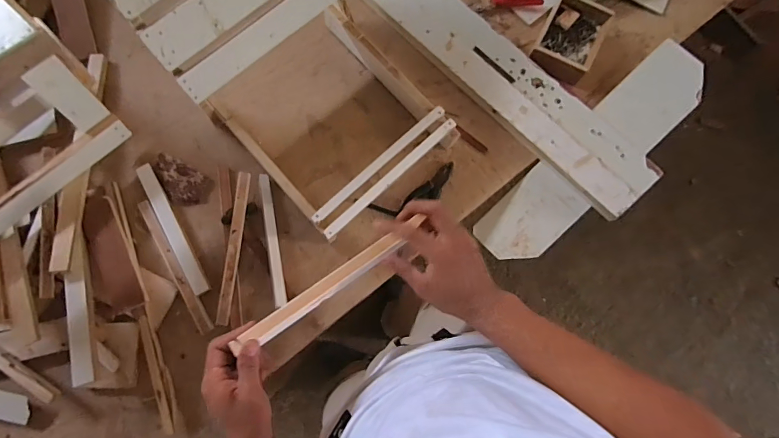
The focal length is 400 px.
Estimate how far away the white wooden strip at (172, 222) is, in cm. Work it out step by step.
Endpoints: (141, 165), (204, 293)
Physical size ≈ 24.4 cm
Apparent size = sqrt((204 - 141)^2 + (293 - 165)^2) = 143 px
Depth = focal length * physical size / apparent size = 400 * 24.4 / 143 = 68.3 cm
